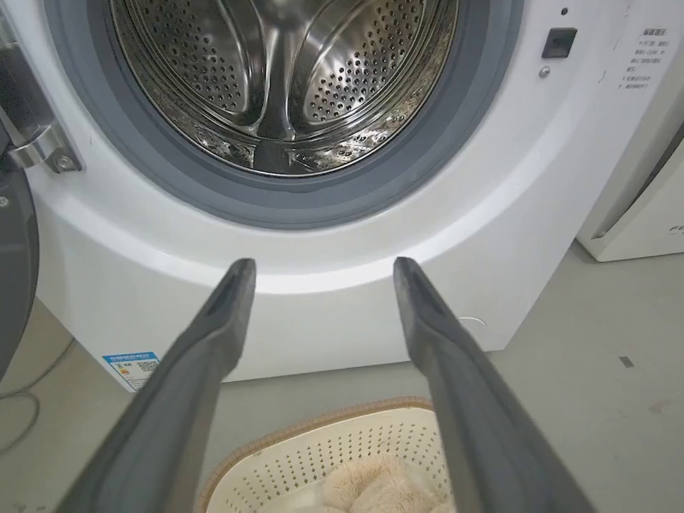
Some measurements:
Q1. I'm trying to figure out how much farther back the spot at pixel (x=91, y=417) is than the toy at (x=369, y=484). Any idea? (Unit: centimetres) Roughly is fine.
A1. 11 centimeters.

Q2. Work out whether the spot at pixel (x=31, y=271) or the spot at pixel (x=288, y=397) is the more distant one.
A2. The spot at pixel (x=288, y=397).

Q3. What is the true 3D distance from the spot at pixel (x=48, y=283) to the toy at (x=369, y=484)? (Unit: centimetres) Roughly is fine.
A3. 43 centimeters.

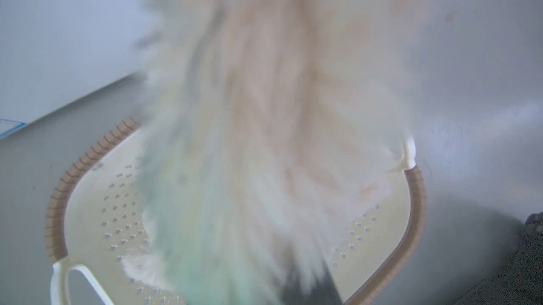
Q4. I'm trying to figure out how much farther back the floor at (x=462, y=229) is than the basket at (x=418, y=203). Any idea? (Unit: centimetres) Roughly is fine.
A4. 15 centimeters.

Q5. Work out whether the spot at pixel (x=431, y=194) or the spot at pixel (x=82, y=40) is the more distant one.
A5. The spot at pixel (x=431, y=194).

Q6. What is the true 3D distance from the basket at (x=418, y=203) to the spot at pixel (x=443, y=237)? (Unit: centimetres) Roughly is fine.
A6. 24 centimeters.

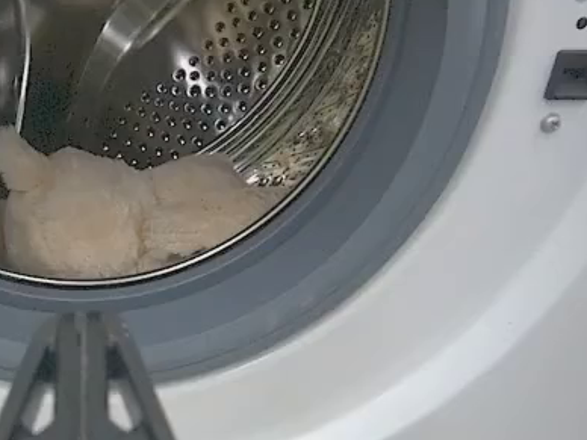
Q7. I'm trying to figure out how much farther back the plush toy at (x=118, y=227) is than the spot at pixel (x=412, y=227). Any idea? (Unit: centimetres) Roughly is fine.
A7. 12 centimeters.

Q8. Work out whether the spot at pixel (x=133, y=239) or the spot at pixel (x=475, y=336) is the more distant one.
A8. The spot at pixel (x=133, y=239).

Q9. What is the true 3D distance from the spot at pixel (x=56, y=186) to the plush toy at (x=118, y=227)? (Unit: centimetres) Roughly is fine.
A9. 5 centimeters.

